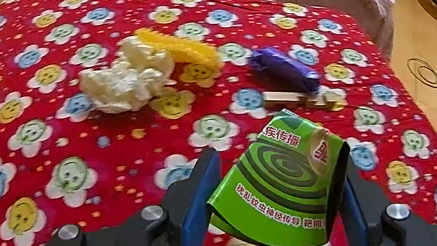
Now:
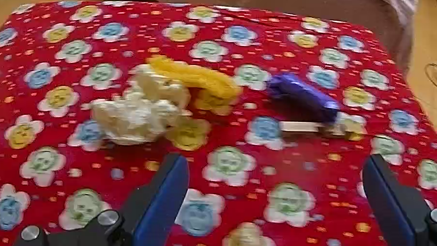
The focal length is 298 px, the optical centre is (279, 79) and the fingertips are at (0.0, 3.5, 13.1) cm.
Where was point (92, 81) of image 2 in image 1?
[80, 60]
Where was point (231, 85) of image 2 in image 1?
[215, 57]
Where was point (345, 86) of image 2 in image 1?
[326, 63]
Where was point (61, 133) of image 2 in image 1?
[49, 107]
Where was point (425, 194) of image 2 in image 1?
[410, 162]
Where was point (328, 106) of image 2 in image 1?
[309, 77]
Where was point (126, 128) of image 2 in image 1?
[114, 95]
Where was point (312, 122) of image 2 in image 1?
[294, 92]
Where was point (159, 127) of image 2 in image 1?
[146, 93]
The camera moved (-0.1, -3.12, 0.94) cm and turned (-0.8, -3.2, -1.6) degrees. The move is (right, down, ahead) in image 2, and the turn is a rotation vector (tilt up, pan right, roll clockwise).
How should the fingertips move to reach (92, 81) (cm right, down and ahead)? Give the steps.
Match in image 1: (80, 60)
Lens distortion: too large to triangulate
Estimated depth ≈ 25.6 cm
Right of the camera ≈ -18.7 cm
Down from the camera ≈ 0.2 cm
From the fingertips = (right, down, depth) - fingertips = (-18.7, 0.2, 25.6) - (0.0, 3.5, 13.1) = (-18.7, -3.3, 12.5) cm
Would the fingertips close on that exact spot? no
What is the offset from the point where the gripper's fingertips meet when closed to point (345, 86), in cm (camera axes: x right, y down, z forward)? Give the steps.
Match in image 1: (326, 63)
Lens distortion: small
Without the rotation = (326, 63) rotated by (0.8, 3.2, 1.6) degrees = (344, 60)
Shift in y = 60 - 86 = -26 px
Pixels from centre = 60 - 79 = -19 px
Depth = (focal length · move down - pixels from centre · move ahead) / shift = (298 · (-3.12) - (-19) · 0.94) / (-26) = (-929.76 - (-17.86)) / (-26) = -911.9 / (-26) = 35.1 cm
Right of the camera ≈ 8.0 cm
Down from the camera ≈ 0.9 cm
From the fingertips = (right, down, depth) - fingertips = (8.0, 0.9, 35.1) - (0.0, 3.5, 13.1) = (8.0, -2.6, 22.0) cm
Would the fingertips close on that exact spot? no
